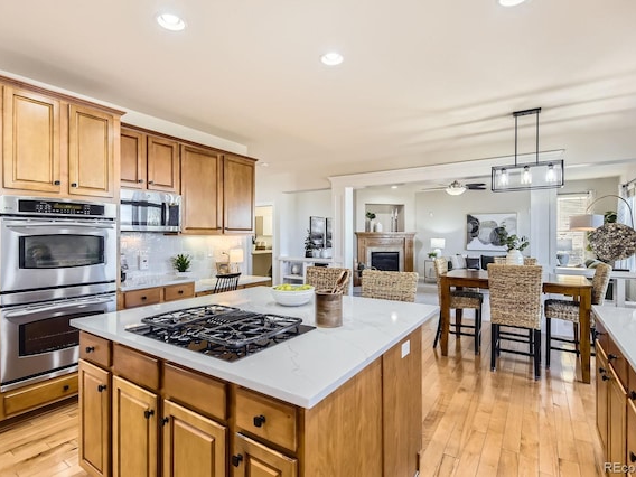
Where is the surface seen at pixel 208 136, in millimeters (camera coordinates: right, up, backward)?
(-1377, 1292, -4438)

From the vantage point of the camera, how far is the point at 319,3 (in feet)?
6.36

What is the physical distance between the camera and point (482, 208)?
390 inches

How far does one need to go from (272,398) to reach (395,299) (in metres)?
1.88

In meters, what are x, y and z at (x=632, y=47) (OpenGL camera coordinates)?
(2.10, 1.28, -2.35)

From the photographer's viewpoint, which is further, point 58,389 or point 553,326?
point 553,326

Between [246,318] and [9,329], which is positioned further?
[9,329]

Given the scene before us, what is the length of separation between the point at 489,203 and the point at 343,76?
836cm

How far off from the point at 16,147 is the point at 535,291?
4351 mm

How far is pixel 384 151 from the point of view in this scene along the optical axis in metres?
5.28

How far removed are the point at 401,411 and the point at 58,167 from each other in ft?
9.35

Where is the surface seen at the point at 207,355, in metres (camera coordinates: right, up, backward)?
(-0.40, -0.43, -1.29)

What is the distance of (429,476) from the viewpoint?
1.99 meters

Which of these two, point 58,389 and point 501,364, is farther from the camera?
point 501,364

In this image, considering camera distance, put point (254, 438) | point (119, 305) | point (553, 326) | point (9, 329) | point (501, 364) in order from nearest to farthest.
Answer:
point (254, 438)
point (9, 329)
point (119, 305)
point (501, 364)
point (553, 326)

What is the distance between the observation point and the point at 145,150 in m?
3.49

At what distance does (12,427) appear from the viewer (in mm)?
2488

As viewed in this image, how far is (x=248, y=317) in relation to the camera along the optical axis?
1781mm

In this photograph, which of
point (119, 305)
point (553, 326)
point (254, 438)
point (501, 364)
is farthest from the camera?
point (553, 326)

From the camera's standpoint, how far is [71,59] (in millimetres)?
2545

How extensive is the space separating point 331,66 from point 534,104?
2.10 meters

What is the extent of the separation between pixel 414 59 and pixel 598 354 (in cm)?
228

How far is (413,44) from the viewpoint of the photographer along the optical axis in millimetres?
2340
